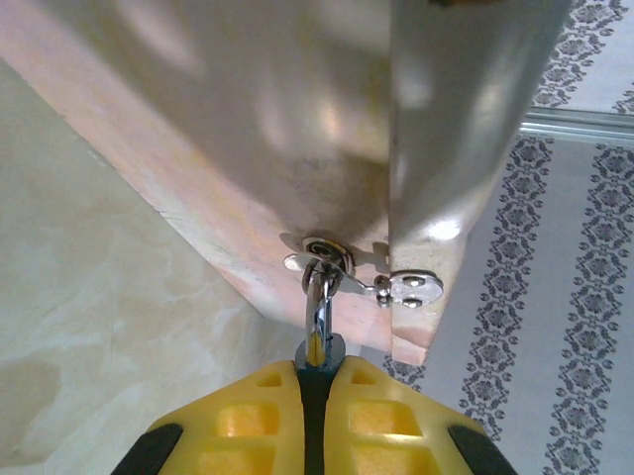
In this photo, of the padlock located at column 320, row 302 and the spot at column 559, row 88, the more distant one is the spot at column 559, row 88.
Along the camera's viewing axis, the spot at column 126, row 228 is 10.5 cm out.
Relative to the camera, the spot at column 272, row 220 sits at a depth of 8.8 cm.
